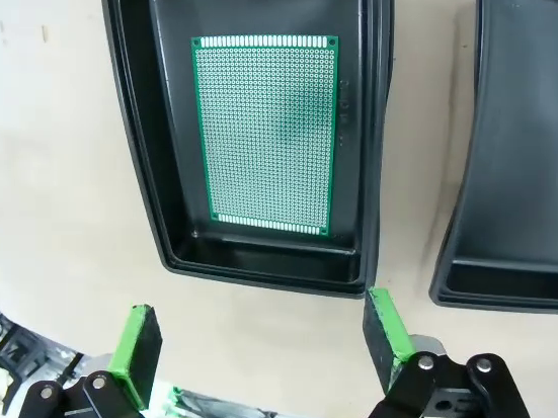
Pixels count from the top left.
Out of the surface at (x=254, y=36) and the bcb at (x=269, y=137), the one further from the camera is the bcb at (x=269, y=137).
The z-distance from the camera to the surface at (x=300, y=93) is 19 centimetres.
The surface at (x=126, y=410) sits 8 centimetres from the camera.
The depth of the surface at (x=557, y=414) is 28 centimetres.
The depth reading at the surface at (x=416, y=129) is 18 centimetres.
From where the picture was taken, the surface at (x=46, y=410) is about 8 centimetres away.
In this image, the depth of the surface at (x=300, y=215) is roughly 23 centimetres.
